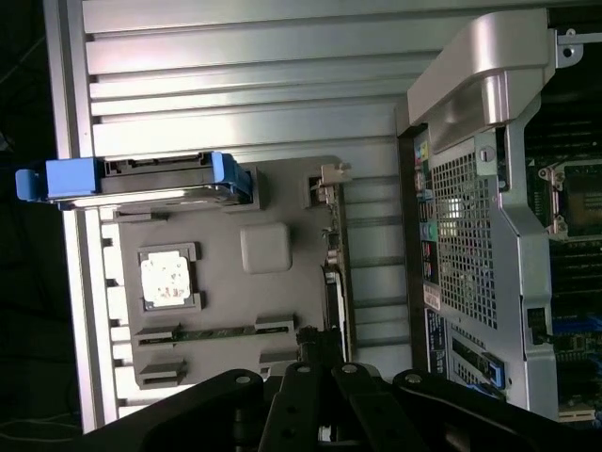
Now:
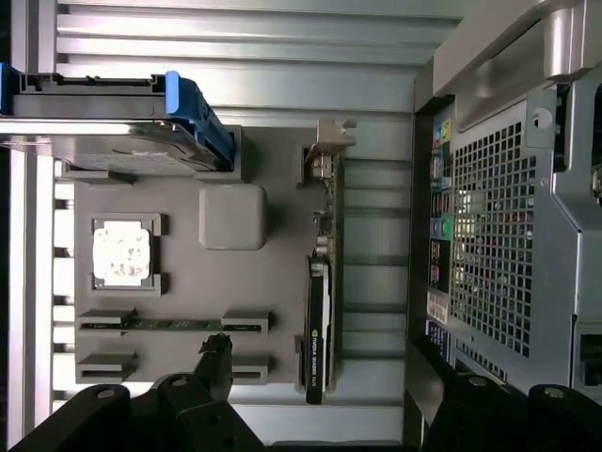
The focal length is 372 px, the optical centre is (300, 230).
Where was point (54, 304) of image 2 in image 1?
[110, 327]
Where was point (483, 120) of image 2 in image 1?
[450, 146]
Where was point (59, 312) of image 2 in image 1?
[115, 333]
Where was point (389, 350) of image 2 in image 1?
[396, 336]
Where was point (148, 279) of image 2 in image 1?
[189, 298]
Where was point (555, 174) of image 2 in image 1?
[500, 194]
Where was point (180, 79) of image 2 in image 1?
[222, 156]
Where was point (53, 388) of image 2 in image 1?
[117, 397]
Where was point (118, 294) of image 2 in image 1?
[165, 313]
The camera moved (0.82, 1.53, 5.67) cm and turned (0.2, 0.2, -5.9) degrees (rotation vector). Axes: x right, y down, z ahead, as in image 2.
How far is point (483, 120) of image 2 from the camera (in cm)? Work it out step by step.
In image 1: (450, 146)
Lens distortion: small
Corrected for the turn = (450, 146) rotated by (-0.2, -0.2, 5.9) degrees = (456, 163)
Disparity in y = 163 - 120 = 43 px
Pixels from centre = 163 - 230 = -67 px
Depth = (focal length × move down - pixels from centre × move ahead) / disparity = (372 × 1.53 - (-67) × 5.67) / 43 = (569.16 - (-379.89)) / 43 = 949.05 / 43 = 22.1 cm
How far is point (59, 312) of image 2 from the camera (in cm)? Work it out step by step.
In image 1: (115, 333)
Lens distortion: small
Corrected for the turn = (115, 333) rotated by (-0.2, -0.2, 5.9) degrees = (104, 315)
Disparity in x = 104 - 59 = 45 px
Pixels from centre = 104 - 300 = -196 px
Depth = (focal length × move right - pixels from centre × move ahead) / disparity = (372 × 0.82 - (-196) × 5.67) / 45 = (305.04 - (-1111.32)) / 45 = 1416.36 / 45 = 31.5 cm
